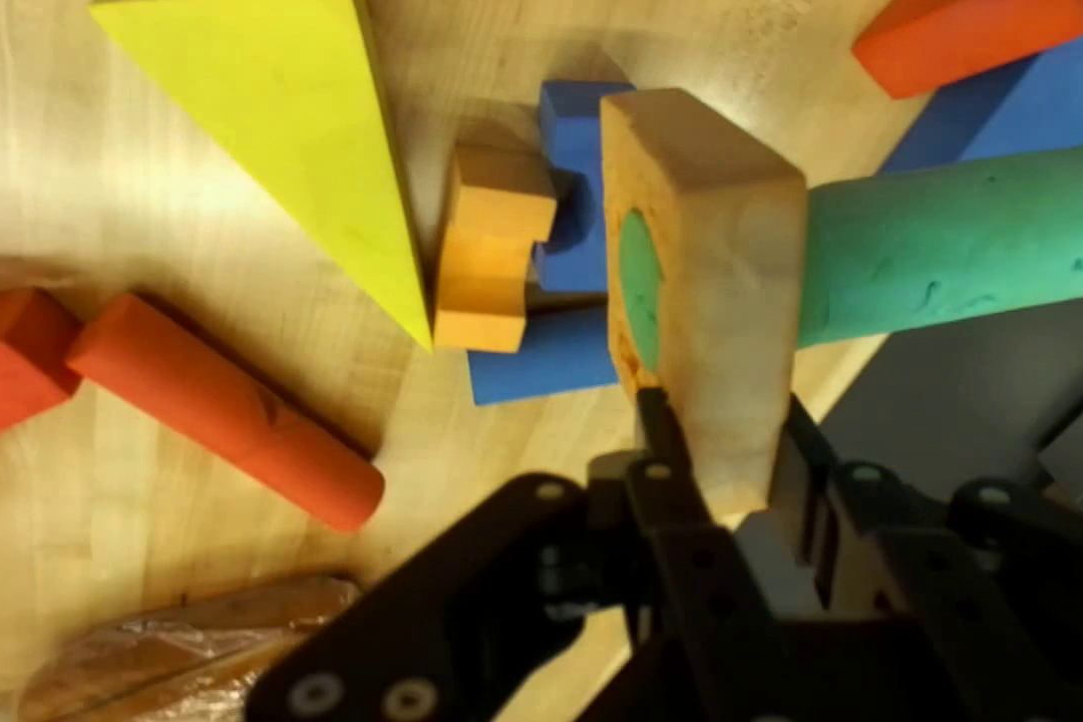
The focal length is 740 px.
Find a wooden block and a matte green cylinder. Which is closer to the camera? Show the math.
Wooden block: pixel (11, 329), depth ≈ 27.9 cm
Matte green cylinder: pixel (947, 244), depth ≈ 15.8 cm
Comparison: 15.8 < 27.9
Closer: matte green cylinder
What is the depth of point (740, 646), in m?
0.079
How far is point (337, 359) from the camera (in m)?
0.359
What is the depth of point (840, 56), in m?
0.310
